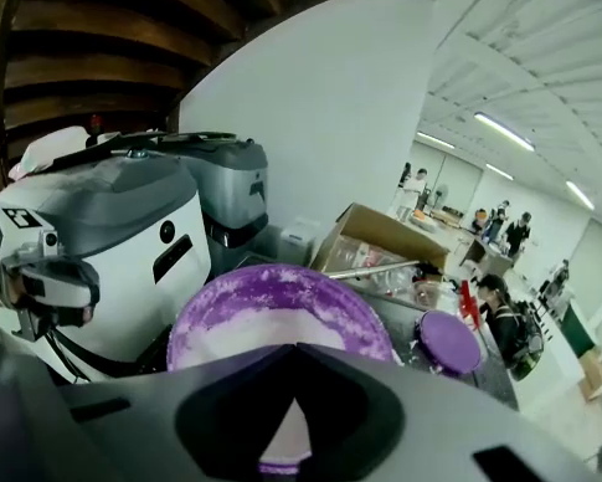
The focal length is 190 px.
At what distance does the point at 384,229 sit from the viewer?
0.832m

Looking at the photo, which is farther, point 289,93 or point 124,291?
point 289,93

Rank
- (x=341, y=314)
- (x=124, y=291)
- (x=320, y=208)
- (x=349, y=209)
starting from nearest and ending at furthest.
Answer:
(x=341, y=314)
(x=124, y=291)
(x=349, y=209)
(x=320, y=208)

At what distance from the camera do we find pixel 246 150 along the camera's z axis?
0.850m

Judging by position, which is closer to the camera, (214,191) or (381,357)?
(381,357)

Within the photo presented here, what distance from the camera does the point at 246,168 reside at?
0.861 m

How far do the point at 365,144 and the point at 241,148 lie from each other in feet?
2.468

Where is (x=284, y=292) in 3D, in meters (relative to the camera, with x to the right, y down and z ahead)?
(-0.018, 0.058, 0.204)

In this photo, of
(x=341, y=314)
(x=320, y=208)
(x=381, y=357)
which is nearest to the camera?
(x=381, y=357)

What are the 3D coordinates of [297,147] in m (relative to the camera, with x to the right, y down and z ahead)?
(-0.021, -0.612, 1.161)

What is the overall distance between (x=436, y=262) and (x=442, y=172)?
15.363 feet

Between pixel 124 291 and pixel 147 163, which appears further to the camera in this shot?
pixel 147 163

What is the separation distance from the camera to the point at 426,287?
0.550 m

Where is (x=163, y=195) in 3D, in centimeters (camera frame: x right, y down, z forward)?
(-30.0, -10.3, 35.0)

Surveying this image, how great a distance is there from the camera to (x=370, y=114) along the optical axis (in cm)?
99.5

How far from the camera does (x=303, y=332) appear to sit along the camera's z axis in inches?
7.95

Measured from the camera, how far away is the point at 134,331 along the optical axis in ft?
0.960

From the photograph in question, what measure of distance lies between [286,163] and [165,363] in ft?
4.076

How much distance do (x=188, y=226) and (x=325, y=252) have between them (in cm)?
48.6

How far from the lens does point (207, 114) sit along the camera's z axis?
3.759ft

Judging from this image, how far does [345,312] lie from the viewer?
18.0 cm

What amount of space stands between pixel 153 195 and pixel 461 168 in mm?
5823

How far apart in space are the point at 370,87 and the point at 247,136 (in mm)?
837
